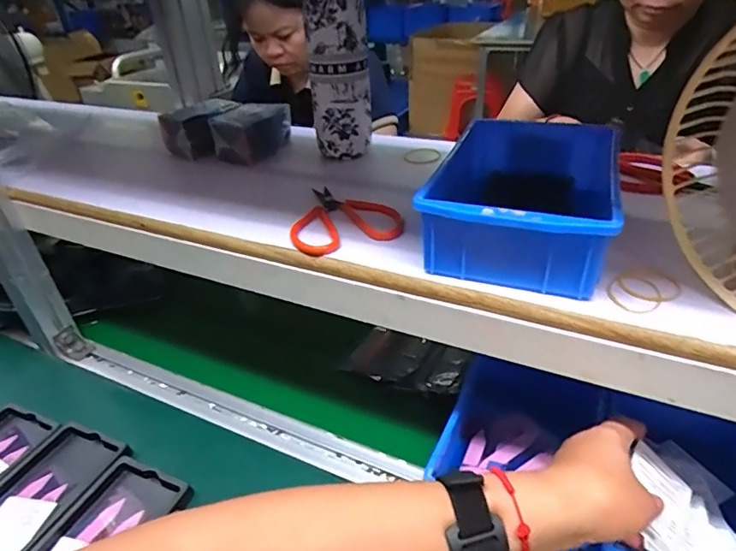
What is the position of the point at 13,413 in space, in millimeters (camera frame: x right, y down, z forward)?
(-405, 158, 559)

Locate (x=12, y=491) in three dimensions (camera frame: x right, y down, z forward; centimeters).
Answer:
(-35.3, 21.5, 48.6)

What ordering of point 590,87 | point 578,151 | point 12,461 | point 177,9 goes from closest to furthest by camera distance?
point 578,151
point 12,461
point 177,9
point 590,87

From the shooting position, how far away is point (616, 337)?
31.6 centimetres

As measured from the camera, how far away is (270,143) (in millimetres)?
588

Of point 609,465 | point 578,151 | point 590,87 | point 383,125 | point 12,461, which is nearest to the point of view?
point 609,465

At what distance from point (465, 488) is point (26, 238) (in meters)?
0.553

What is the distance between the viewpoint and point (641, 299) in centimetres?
33.2

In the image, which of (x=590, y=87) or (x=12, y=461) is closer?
(x=12, y=461)

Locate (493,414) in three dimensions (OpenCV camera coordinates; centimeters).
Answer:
(12.9, 14.3, 50.4)

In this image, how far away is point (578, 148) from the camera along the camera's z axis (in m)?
0.442

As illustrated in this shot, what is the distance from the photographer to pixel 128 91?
1286 mm

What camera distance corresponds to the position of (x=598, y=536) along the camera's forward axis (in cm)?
30.0

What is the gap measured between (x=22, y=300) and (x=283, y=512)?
51.8 cm

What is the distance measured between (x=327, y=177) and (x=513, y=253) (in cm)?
30.0

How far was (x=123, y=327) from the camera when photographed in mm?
725

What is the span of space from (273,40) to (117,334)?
613 mm

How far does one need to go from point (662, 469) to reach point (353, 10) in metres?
0.495

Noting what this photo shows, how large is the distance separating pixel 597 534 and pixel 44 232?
0.612 m

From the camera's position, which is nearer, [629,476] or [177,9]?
[629,476]

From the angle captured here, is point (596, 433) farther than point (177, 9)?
No

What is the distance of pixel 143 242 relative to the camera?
19.09 inches

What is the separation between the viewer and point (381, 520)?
0.275m
